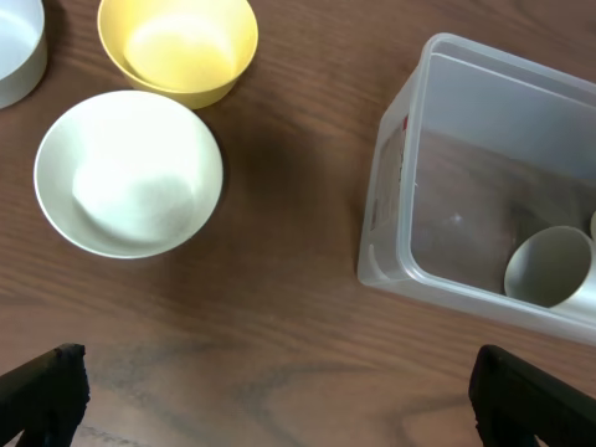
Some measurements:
Input: Could you estimate how far the point at (132, 371) is from the camera?
Output: Approximately 271 mm
Input: Where along the depth axis is the white cup @ (569, 276), counting from the camera?
Output: Approximately 339 mm
Input: For this image, determine the depth of the point at (467, 75).
Output: Approximately 313 mm
